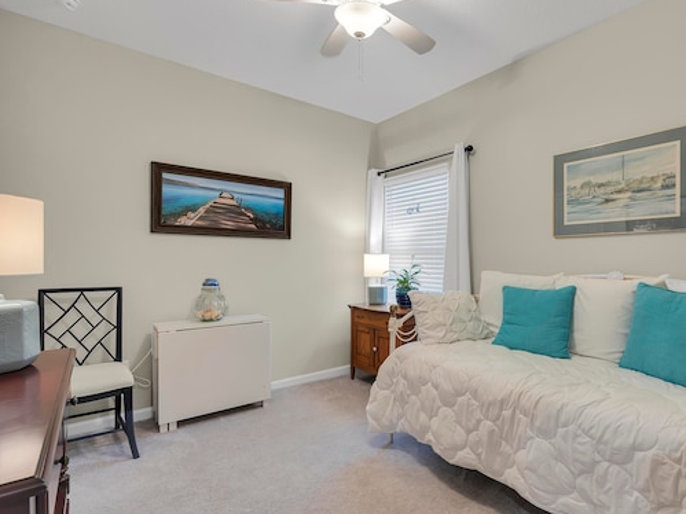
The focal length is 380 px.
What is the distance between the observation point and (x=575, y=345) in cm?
211

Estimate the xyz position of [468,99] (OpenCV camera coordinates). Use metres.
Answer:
(1.09, -1.35, 3.25)

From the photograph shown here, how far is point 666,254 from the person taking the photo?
210 cm

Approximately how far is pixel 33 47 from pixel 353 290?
3055 millimetres

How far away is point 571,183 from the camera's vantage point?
8.30ft

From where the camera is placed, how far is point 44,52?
2.67 m

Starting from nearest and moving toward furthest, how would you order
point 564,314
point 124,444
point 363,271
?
point 564,314 < point 124,444 < point 363,271

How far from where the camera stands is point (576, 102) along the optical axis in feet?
8.25

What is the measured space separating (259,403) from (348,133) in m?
2.75

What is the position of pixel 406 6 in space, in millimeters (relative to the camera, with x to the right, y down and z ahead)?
(388, -1503, 2307)

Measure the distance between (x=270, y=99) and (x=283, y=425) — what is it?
2765mm

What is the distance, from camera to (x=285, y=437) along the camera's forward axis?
8.52ft

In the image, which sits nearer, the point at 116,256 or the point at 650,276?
the point at 650,276

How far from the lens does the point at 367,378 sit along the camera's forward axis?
3.84 metres

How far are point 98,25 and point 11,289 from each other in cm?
178

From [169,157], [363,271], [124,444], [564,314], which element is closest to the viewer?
[564,314]

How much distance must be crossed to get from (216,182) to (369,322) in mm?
1796

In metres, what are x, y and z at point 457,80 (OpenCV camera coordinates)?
(0.97, -1.49, 3.20)

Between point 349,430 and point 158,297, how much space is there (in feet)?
5.77

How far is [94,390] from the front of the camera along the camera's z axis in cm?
231

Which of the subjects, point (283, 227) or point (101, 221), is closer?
point (101, 221)

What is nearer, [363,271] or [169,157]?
[169,157]

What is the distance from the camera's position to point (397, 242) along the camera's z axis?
400cm
